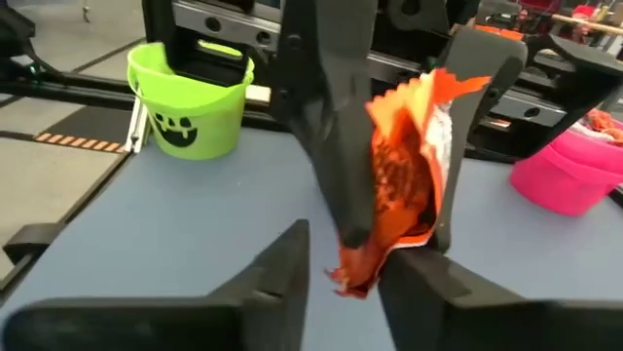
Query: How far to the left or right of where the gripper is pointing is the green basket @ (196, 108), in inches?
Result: 5.7 inches to the left
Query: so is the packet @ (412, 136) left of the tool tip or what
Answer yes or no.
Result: No
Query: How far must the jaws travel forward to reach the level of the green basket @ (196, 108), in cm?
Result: 26.6 centimetres
